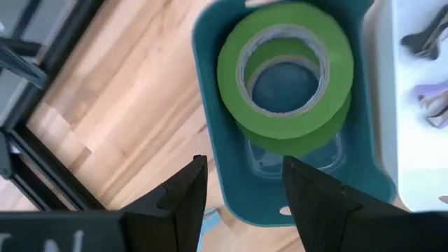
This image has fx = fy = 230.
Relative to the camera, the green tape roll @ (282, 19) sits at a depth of 20.1 cm.
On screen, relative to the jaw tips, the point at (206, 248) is lower.
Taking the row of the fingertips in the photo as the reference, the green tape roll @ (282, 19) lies above it.
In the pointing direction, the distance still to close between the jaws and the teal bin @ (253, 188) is 11.6 cm.
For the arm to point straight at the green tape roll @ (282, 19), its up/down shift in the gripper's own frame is 7.7 cm up.
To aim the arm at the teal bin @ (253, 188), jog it 1.9 cm right and 9.3 cm down.
